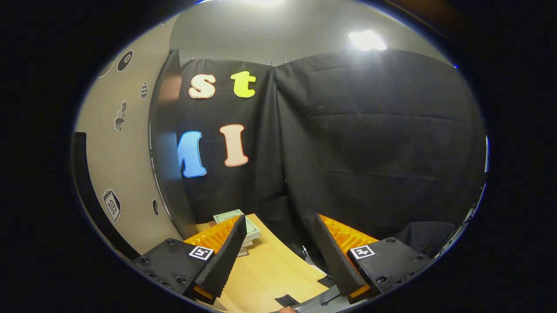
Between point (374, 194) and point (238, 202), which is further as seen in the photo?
point (238, 202)

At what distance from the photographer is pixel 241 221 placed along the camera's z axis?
136mm

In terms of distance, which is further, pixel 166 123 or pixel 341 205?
pixel 341 205

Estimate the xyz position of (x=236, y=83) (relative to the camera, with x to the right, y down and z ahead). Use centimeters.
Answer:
(-29.2, -58.9, 78.2)

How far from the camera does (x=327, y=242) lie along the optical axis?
93mm

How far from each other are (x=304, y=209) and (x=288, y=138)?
0.504m

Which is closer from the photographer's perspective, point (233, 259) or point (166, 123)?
point (233, 259)

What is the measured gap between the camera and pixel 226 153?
0.761 meters

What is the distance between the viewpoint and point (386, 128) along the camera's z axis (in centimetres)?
50.0

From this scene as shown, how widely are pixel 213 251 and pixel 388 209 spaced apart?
2.622ft

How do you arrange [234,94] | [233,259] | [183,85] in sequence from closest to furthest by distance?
[233,259] < [183,85] < [234,94]

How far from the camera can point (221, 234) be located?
0.100m

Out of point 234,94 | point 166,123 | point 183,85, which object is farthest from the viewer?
point 234,94

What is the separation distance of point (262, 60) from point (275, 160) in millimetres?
1001

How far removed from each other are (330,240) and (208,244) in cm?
9.9

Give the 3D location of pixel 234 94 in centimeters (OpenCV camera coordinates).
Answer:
(-28.7, -47.5, 78.1)

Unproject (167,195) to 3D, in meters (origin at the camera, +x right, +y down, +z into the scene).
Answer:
(-0.294, 0.109, 0.265)

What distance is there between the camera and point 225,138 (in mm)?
754

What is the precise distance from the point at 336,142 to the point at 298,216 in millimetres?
553

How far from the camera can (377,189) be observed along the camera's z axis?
0.556 meters

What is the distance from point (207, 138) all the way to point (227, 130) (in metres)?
0.129

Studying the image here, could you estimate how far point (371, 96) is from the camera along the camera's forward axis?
51.5 centimetres

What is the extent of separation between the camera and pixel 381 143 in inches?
20.78
